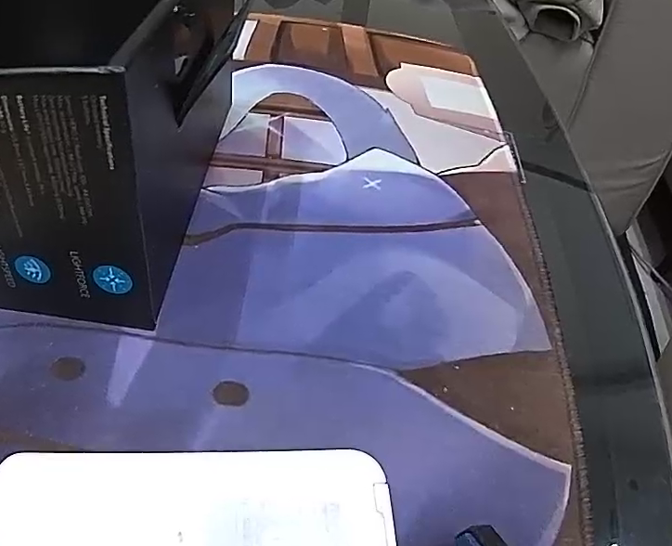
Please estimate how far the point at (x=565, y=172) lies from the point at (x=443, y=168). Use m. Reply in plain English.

I get 0.069m.

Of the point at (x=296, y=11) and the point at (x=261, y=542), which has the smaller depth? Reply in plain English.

The nearer one is the point at (x=261, y=542).

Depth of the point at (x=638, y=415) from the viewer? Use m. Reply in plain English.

The point at (x=638, y=415) sits about 0.157m away.

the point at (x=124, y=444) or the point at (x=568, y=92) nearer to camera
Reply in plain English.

The point at (x=124, y=444) is nearer.

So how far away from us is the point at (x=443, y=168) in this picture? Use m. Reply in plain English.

The depth is 0.216m.

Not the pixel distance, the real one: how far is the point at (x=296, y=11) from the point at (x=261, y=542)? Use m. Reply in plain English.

I get 0.302m.

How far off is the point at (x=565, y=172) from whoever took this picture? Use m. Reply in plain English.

Estimated at 0.243m.

